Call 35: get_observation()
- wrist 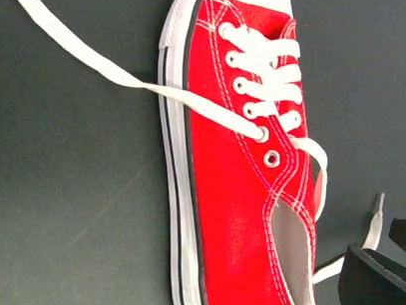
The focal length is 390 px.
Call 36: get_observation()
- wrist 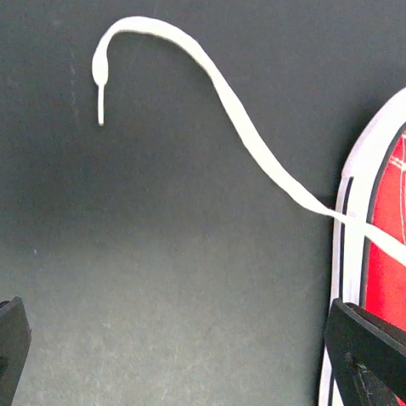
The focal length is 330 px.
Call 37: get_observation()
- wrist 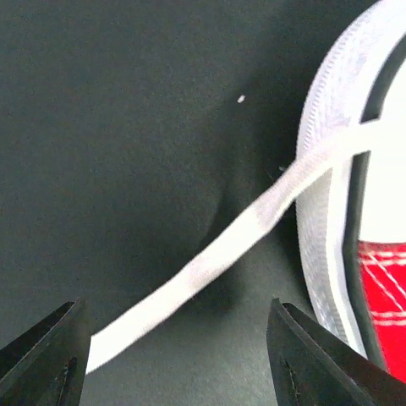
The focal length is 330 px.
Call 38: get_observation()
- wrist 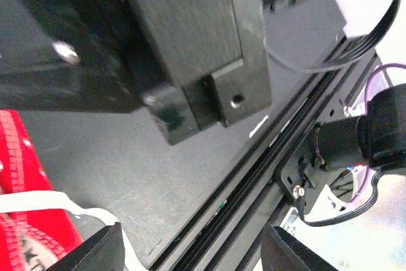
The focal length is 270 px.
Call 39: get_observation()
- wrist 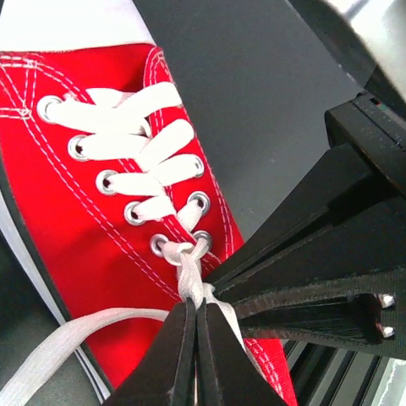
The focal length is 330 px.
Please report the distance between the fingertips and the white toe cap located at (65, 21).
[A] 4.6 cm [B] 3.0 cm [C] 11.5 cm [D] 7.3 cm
C
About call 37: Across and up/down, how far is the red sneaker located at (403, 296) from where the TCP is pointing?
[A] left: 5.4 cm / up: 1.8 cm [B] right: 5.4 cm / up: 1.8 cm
B
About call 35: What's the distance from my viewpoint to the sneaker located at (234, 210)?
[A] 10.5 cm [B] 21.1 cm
B
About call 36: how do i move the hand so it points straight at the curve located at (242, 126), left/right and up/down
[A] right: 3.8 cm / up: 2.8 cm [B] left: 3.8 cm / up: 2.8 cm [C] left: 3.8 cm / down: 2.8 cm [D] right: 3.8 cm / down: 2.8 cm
A
